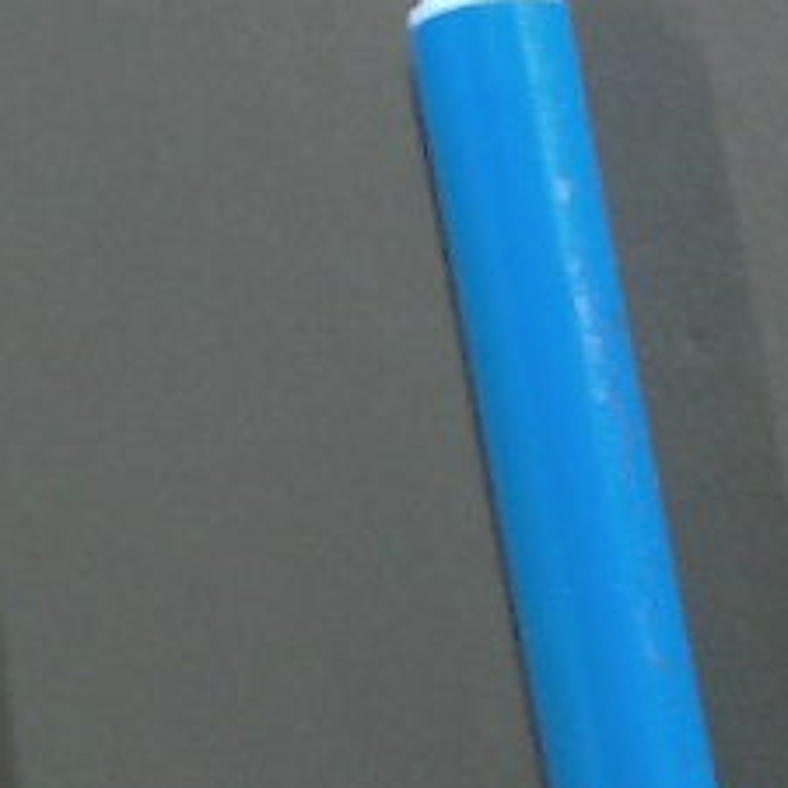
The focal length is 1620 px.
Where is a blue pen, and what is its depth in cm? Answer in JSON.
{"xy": [488, 26], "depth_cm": 15.3}
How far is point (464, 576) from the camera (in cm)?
16.3
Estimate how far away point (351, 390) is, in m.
0.166
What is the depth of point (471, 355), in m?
0.155
